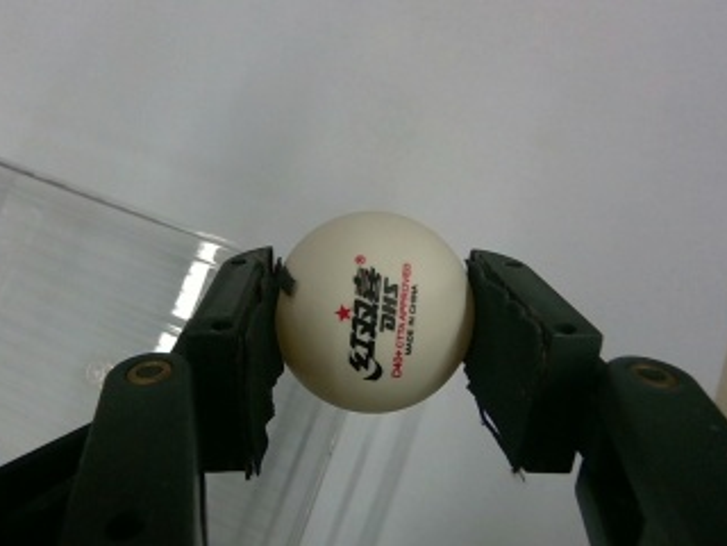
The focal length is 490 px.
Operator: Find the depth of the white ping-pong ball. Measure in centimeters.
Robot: 8 centimeters
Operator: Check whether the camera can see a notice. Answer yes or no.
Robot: no
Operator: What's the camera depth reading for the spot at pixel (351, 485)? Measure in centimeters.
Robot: 24 centimeters
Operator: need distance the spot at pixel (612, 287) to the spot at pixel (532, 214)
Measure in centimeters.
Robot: 5 centimeters
